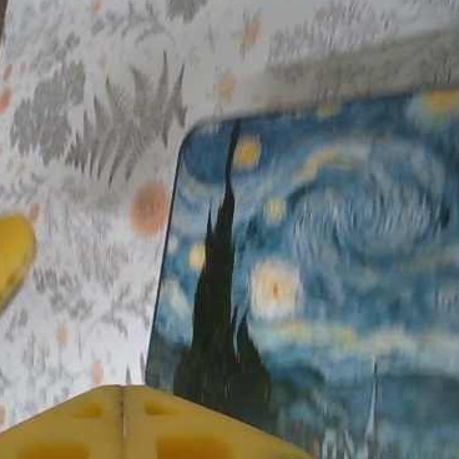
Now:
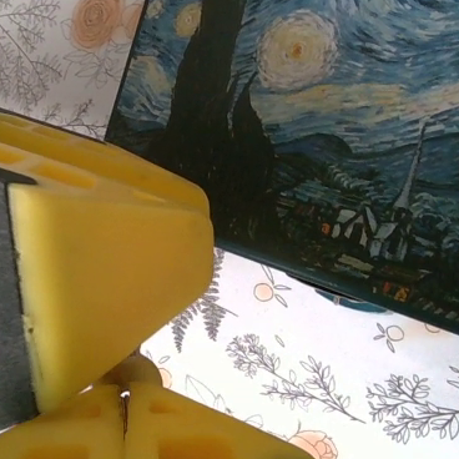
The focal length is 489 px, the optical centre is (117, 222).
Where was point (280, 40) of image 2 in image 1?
[262, 280]
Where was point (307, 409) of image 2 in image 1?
out of view
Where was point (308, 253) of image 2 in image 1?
out of view
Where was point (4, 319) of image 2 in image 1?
out of view
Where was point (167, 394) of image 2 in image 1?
on the gripper
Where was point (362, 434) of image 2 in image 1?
out of view
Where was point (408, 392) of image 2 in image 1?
out of view
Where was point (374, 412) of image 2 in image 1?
out of view
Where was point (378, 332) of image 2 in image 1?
out of view
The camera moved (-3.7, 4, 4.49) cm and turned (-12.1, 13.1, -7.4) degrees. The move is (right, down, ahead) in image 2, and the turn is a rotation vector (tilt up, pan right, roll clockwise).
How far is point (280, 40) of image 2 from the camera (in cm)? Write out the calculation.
In image 1: (262, 280)
Lens distortion: small
Without the rotation = (262, 280) rotated by (12.1, -13.1, 7.4) degrees = (144, 186)
Disparity in y = 186 - 40 = 146 px
Pixels from centre = 186 - 222 = -36 px
Depth = (focal length · move down - pixels from centre · move ahead) / disparity = (489 · 4 - (-36) · 4.49) / 146 = (1956 - (-161.64)) / 146 = 2117.64 / 146 = 14.5 cm
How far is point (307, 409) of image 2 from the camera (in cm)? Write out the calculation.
In image 1: out of view, so can't triangulate
Depth by eye ≈ 19.5 cm
